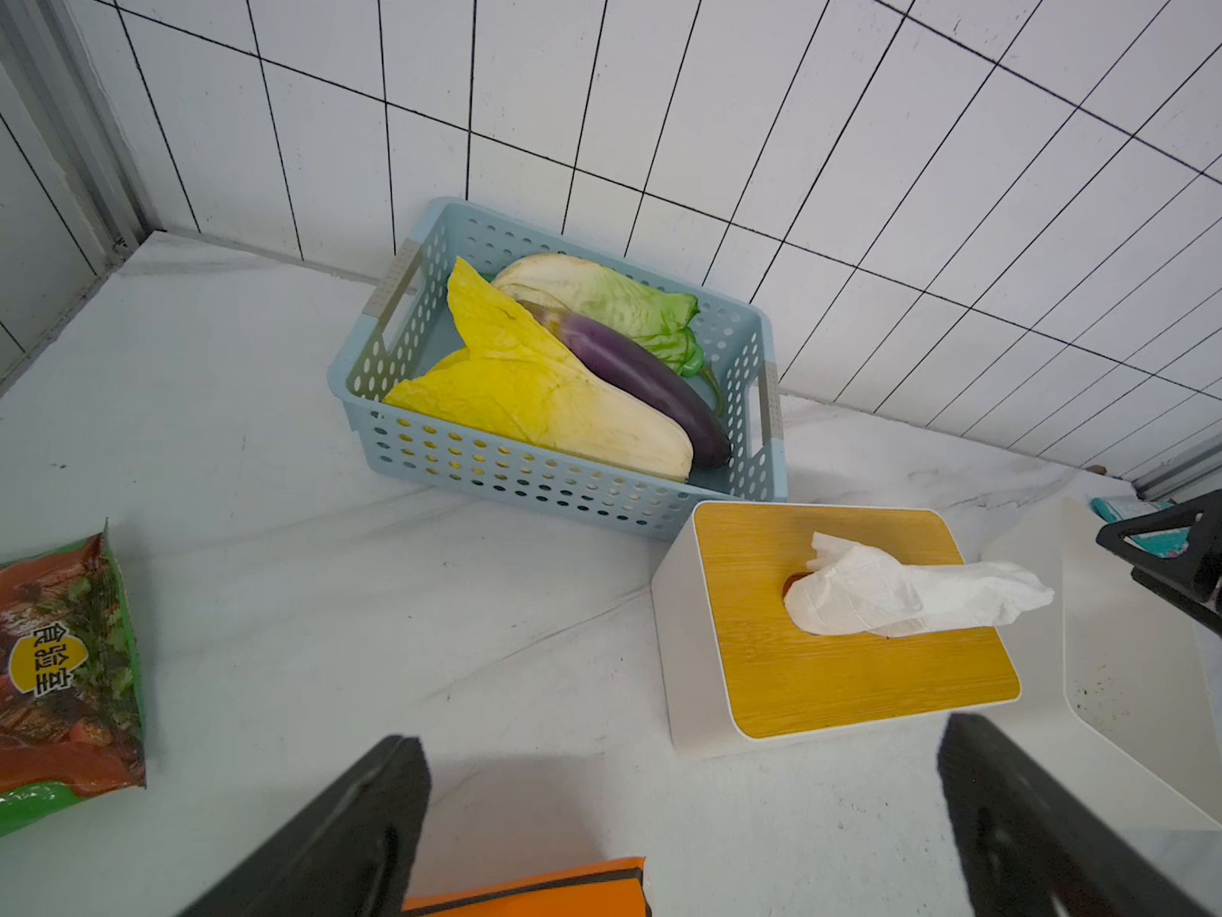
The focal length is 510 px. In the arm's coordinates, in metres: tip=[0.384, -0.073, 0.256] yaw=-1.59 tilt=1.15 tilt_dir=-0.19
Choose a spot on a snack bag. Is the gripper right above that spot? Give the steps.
Snack bag: pixel (50, 609)
Spot straight below the gripper: (497, 835)
Gap right in the image ≈ -0.219 m
Gap up in the image ≈ 0.077 m
Image right, in the arm's axes = (cos(yaw), sin(yaw)) = (cos(-1.59), sin(-1.59)) = (-0.019, -1.000)
Image up, in the arm's axes = (-sin(yaw), cos(yaw)) = (1.000, -0.019)
Move = gap right · image right + gap up · image up = -0.219 · (-0.019, -1.000) + 0.077 · (1.000, -0.019) = (0.081, 0.218) m
Target = tip + move = (0.384, -0.073) + (0.081, 0.218) = (0.465, 0.145) m
Distance to move = √(0.081² + 0.218²) = 0.233 m
Lined up (within 0.02 m)? 0.233 ≥ 0.02, so no
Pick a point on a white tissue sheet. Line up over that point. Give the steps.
White tissue sheet: pixel (860, 594)
Spot straight below the gripper: (497, 835)
Gap right in the image ≈ 0.150 m
Gap up in the image ≈ 0.093 m
Image right, in the arm's axes = (cos(yaw), sin(yaw)) = (cos(-1.59), sin(-1.59)) = (-0.019, -1.000)
Image up, in the arm's axes = (-sin(yaw), cos(yaw)) = (1.000, -0.019)
Move = gap right · image right + gap up · image up = 0.150 · (-0.019, -1.000) + 0.093 · (1.000, -0.019) = (0.090, -0.152) m
Target = tip + move = (0.384, -0.073) + (0.090, -0.152) = (0.474, -0.225) m
Distance to move = √(0.090² + (-0.152)²) = 0.177 m
Lined up to begin with (within 0.02 m)? 0.177 ≥ 0.02, so no
